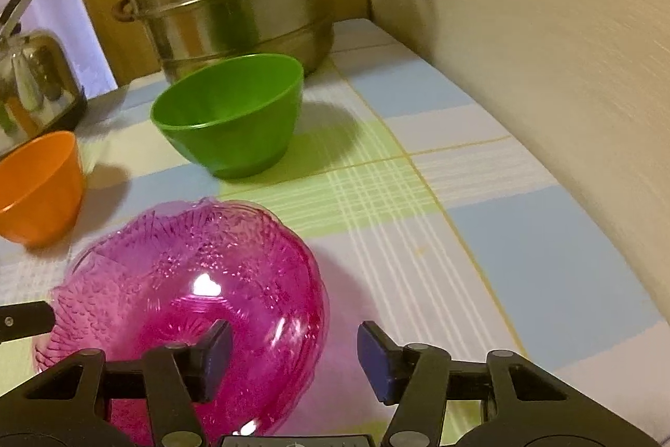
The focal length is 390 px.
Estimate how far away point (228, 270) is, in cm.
25.5
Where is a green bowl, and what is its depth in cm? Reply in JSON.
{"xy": [224, 140], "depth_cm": 30.7}
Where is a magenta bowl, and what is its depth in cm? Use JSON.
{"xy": [185, 267], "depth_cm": 26.7}
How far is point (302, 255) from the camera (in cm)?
21.7
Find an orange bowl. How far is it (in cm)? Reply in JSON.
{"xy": [29, 201], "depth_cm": 30.6}
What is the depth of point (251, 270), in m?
0.243
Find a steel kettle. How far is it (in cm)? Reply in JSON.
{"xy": [17, 89], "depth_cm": 44.4}
